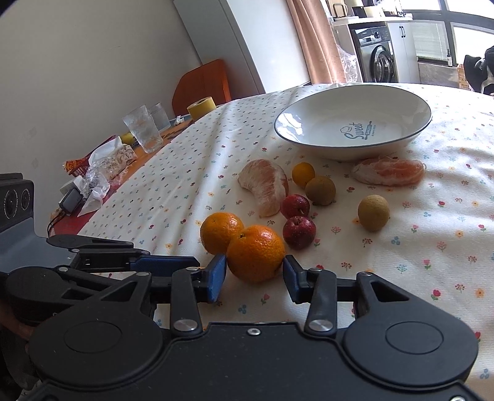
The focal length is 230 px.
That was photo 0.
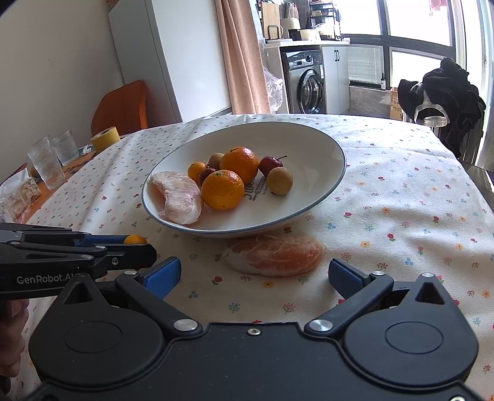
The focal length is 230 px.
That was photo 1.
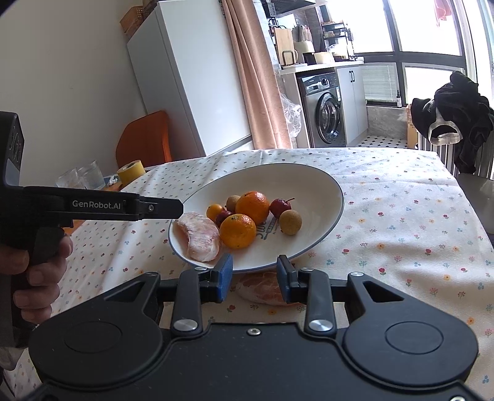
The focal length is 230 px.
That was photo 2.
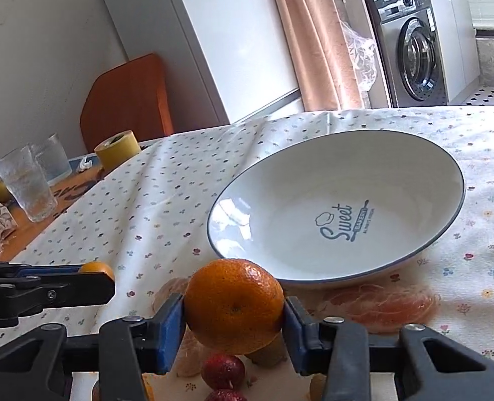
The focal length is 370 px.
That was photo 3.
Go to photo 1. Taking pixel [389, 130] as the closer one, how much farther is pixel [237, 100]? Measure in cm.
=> 84.1
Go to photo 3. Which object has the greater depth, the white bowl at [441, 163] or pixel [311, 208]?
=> pixel [311, 208]
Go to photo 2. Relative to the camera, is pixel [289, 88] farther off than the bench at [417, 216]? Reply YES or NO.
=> YES.
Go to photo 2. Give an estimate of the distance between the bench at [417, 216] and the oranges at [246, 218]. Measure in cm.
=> 20.1
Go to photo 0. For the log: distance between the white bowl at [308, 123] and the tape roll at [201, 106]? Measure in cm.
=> 39.6
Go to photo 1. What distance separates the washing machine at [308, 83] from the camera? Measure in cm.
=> 163.2
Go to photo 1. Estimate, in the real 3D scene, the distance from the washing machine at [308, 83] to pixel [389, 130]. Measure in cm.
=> 157.4
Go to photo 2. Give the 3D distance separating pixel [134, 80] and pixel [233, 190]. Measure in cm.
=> 135.7
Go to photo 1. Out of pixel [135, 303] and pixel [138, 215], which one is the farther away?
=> pixel [138, 215]
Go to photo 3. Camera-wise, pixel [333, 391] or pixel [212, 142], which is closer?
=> pixel [333, 391]
